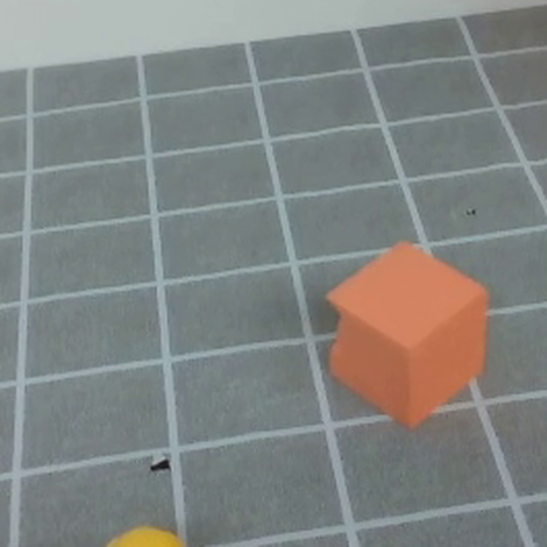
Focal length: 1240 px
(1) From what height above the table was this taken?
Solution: ~30.1 centimetres
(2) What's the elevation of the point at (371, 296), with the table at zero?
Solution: ~3.8 centimetres
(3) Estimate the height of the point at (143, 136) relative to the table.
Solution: ~0.0 centimetres
